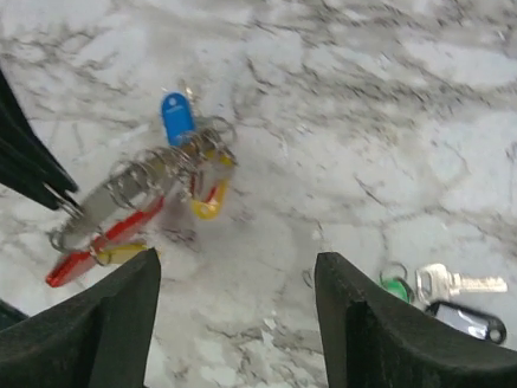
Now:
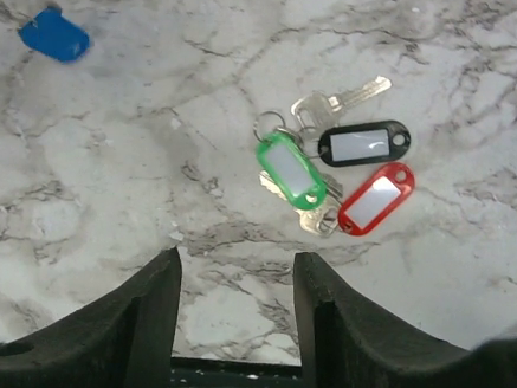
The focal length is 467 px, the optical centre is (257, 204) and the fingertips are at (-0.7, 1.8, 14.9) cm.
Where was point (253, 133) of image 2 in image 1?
[378, 273]
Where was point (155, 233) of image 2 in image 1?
[253, 312]
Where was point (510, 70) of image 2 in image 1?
out of view
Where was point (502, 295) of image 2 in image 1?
out of view
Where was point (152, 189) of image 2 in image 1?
[269, 276]
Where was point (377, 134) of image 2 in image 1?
[479, 321]
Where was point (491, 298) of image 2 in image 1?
out of view
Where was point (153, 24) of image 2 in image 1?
[336, 154]
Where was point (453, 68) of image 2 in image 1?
out of view
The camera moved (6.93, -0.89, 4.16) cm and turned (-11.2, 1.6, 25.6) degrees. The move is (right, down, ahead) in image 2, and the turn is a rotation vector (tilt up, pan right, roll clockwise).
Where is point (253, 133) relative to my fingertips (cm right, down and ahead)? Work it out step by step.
Match in image 1: (378, 273)
Lens distortion: small
Corrected for the turn = (378, 273) rotated by (11.2, -1.6, -25.6) degrees = (362, 128)
Parallax in x = 362 - 253 = 109 px
Pixels from centre = 362 - 257 = 105 px
Depth = (focal length × move right - pixels from centre × move ahead) / parallax = (467 × 6.93 - 105 × 4.16) / 109 = (3236.31 - 436.8) / 109 = 2799.51 / 109 = 25.7 cm
Right of the camera = (x - centre x) × depth / focal length = (253 - 257) × 25.7 / 467 = -0.2 cm
Down from the camera = (y - centre y) × depth / focal length = (133 - 204) × 25.7 / 467 = -3.9 cm
From the fingertips = (right, down, depth) - fingertips = (-0.2, -3.9, 25.7) - (-0.7, 1.8, 14.9) = (0.5, -5.7, 10.8) cm
Is that point where the fingertips would close? no
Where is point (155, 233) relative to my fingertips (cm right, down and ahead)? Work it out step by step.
Match in image 1: (253, 312)
Lens distortion: small
Corrected for the turn = (253, 312) rotated by (11.2, -1.6, -25.6) degrees = (267, 216)
Parallax in x = 267 - 155 = 112 px
Pixels from centre = 267 - 257 = 10 px
Depth = (focal length × move right - pixels from centre × move ahead) / parallax = (467 × 6.93 - 10 × 4.16) / 112 = (3236.31 - 41.6) / 112 = 3194.71 / 112 = 28.5 cm
Right of the camera = (x - centre x) × depth / focal length = (155 - 257) × 28.5 / 467 = -6.2 cm
Down from the camera = (y - centre y) × depth / focal length = (233 - 204) × 28.5 / 467 = 1.8 cm
From the fingertips = (right, down, depth) - fingertips = (-6.2, 1.8, 28.5) - (-0.7, 1.8, 14.9) = (-5.5, 0.0, 13.6) cm
Is that point where the fingertips would close? no
